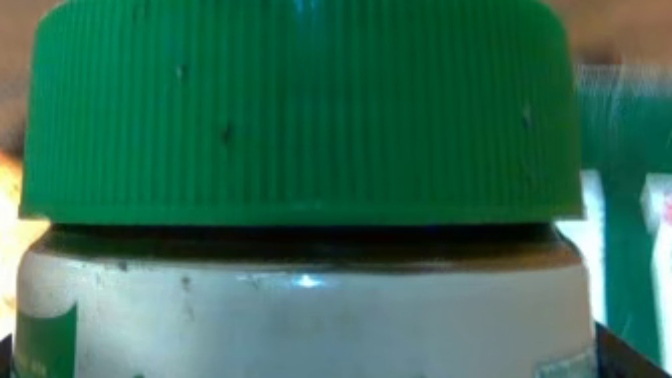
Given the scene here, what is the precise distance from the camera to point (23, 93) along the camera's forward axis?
0.228 meters

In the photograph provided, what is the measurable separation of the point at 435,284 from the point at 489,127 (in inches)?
0.59

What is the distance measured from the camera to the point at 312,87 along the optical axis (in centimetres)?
5.3

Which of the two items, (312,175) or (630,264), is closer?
(312,175)

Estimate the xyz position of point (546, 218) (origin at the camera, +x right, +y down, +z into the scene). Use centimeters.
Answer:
(2.0, 0.3, 6.4)

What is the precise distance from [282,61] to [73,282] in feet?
0.088

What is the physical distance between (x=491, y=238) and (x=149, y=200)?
31mm

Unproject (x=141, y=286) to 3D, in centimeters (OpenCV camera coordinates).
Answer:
(-1.6, 0.8, 5.3)

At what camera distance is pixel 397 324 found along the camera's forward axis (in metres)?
0.053

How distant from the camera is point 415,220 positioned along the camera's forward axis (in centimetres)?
5.4

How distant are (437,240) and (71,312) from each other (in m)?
0.033

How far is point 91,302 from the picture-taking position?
2.19 inches

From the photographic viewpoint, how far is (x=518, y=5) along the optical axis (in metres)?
0.064

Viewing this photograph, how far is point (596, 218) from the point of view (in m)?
0.240

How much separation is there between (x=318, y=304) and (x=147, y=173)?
18 millimetres

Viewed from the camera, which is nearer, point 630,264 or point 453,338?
point 453,338

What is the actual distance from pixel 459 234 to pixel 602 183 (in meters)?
0.205

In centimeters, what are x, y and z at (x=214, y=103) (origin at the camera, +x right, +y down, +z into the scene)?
(-1.0, -0.7, 5.4)

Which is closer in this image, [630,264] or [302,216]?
[302,216]

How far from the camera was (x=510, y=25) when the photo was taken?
6.3 centimetres

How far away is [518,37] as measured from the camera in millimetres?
63
